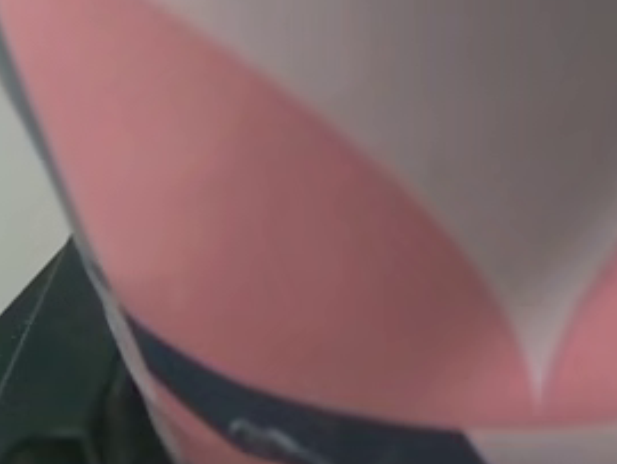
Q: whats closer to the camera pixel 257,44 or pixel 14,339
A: It's pixel 257,44.
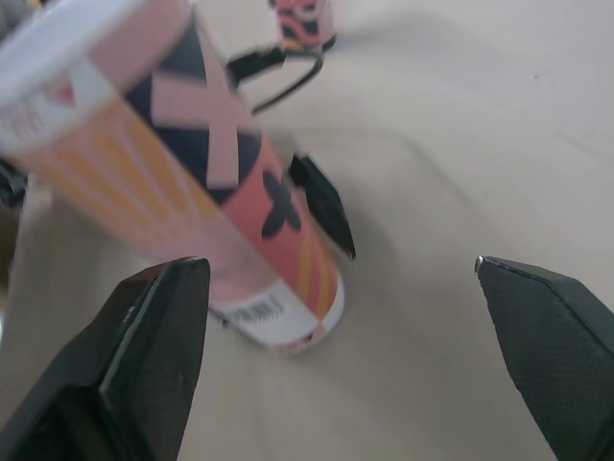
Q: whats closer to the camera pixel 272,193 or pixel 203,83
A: It's pixel 203,83.
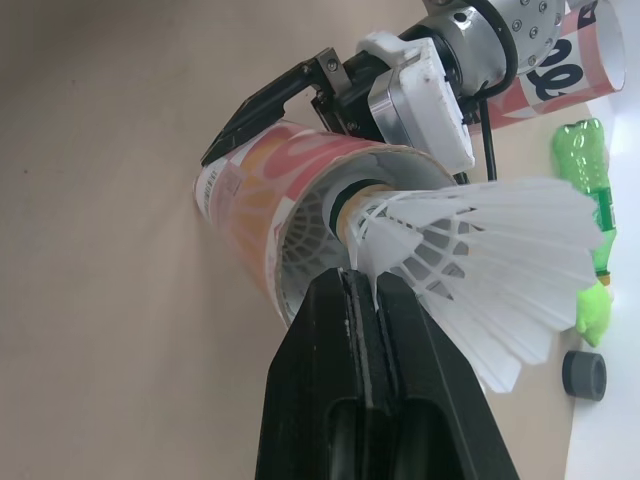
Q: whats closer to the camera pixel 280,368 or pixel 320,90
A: It's pixel 280,368.
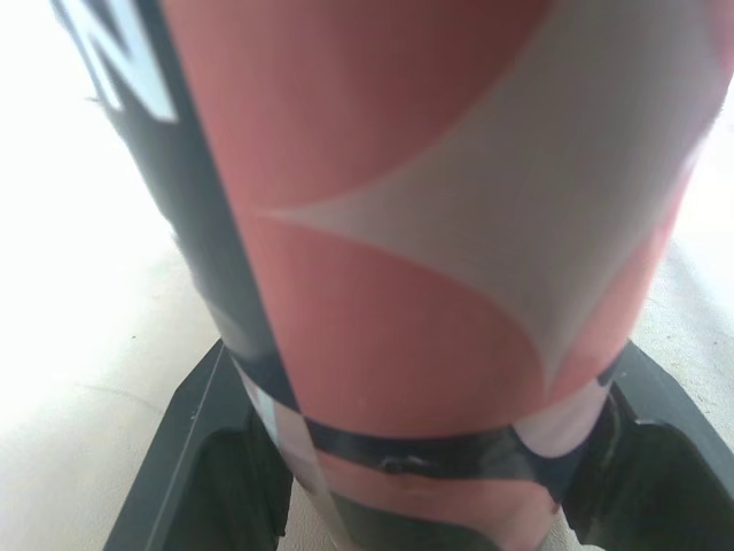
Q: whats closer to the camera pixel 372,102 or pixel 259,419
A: It's pixel 372,102.
